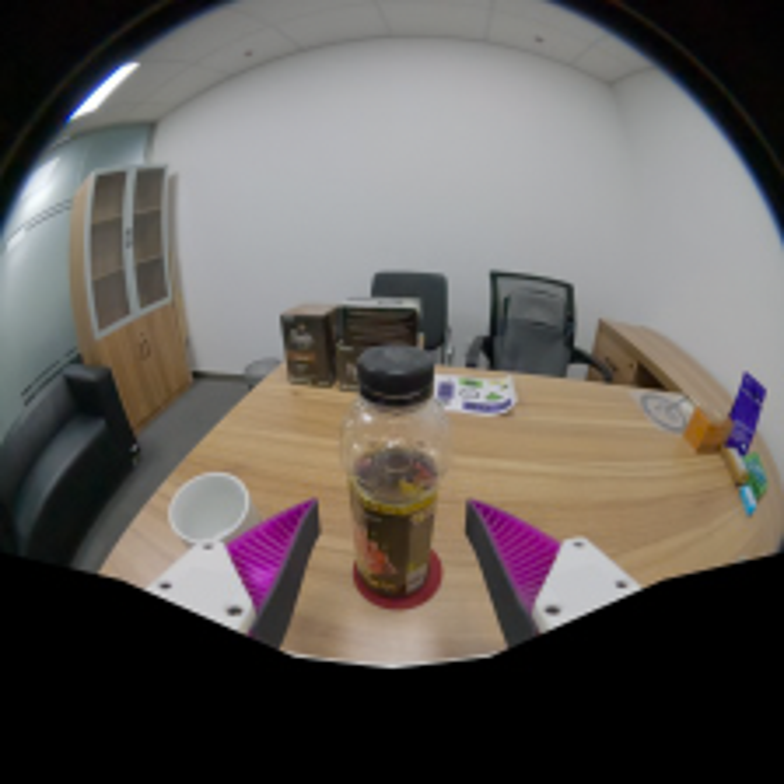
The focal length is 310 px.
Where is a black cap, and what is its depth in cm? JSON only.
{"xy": [386, 372], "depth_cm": 14.4}
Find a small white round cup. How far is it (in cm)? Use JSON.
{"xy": [208, 509], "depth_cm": 26.3}
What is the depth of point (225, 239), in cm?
167.3
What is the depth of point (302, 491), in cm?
36.8
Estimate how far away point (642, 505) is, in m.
0.304
